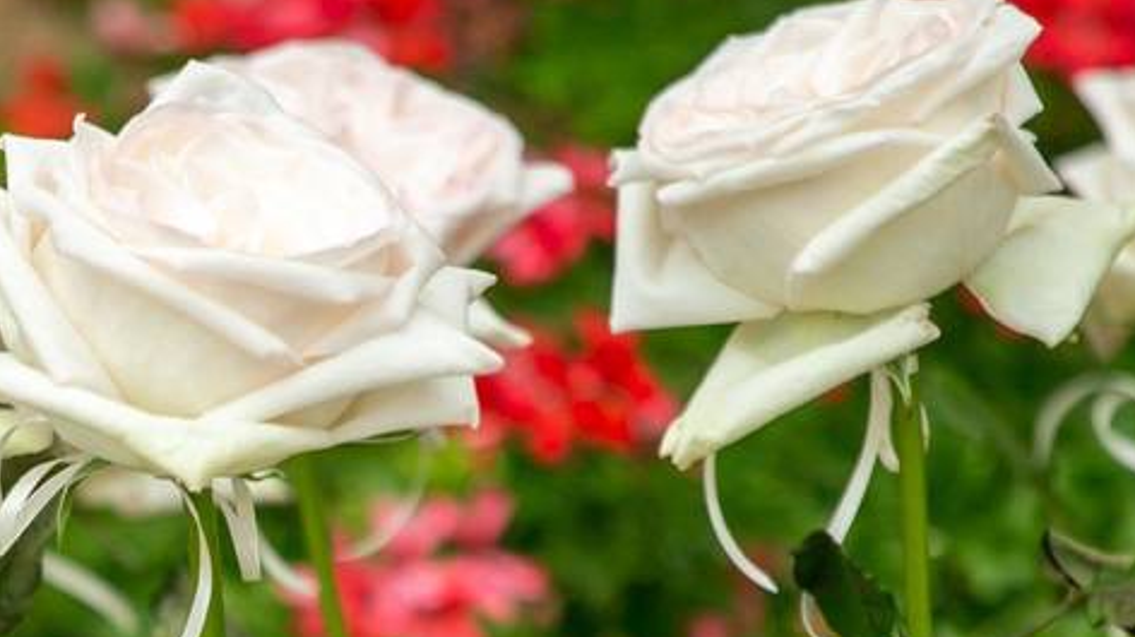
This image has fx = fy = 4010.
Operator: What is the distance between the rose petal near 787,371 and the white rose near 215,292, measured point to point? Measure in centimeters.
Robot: I get 10.5 cm.
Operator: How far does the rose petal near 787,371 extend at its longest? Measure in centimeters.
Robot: Probably 4.9 cm.
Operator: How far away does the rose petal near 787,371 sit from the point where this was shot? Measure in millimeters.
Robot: That's 641 mm.
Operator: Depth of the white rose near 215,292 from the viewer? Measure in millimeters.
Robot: 594 mm.
